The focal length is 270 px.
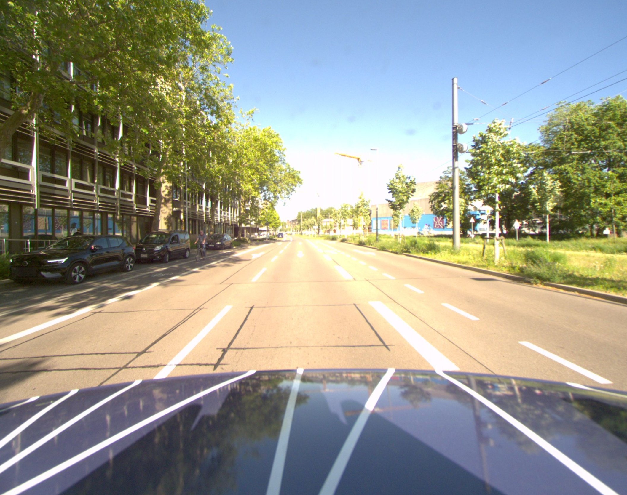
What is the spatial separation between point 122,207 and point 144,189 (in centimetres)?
648

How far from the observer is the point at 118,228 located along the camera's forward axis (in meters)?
29.9

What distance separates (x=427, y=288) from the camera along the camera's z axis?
25.9 ft

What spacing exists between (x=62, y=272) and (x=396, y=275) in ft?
35.9

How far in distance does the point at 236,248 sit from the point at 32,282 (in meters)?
21.2

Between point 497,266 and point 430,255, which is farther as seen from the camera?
point 430,255

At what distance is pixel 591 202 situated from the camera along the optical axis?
99.2 feet

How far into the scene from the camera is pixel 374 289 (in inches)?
312

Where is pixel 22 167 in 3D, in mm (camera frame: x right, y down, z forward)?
(-16846, -4612, 14524)

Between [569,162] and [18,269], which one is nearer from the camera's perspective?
[18,269]

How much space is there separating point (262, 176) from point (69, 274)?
21.6 meters

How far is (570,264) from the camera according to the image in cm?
1112

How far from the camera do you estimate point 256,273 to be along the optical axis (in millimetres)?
11094

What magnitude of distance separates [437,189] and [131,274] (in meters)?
56.9

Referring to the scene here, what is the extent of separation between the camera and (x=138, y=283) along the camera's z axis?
9455 millimetres

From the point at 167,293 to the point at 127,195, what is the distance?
78.7 feet

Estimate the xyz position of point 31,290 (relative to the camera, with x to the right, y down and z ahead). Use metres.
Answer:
(-9.02, 1.36, 8.25)

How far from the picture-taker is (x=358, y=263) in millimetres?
13787

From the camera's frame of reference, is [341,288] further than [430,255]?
No

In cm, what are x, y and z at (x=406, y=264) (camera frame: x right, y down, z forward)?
(422, 78, 1269)

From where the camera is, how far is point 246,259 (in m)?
17.1

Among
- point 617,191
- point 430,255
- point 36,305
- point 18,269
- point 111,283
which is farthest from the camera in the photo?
point 617,191

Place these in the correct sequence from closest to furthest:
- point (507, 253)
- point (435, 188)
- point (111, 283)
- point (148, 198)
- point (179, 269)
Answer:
point (111, 283)
point (507, 253)
point (179, 269)
point (148, 198)
point (435, 188)
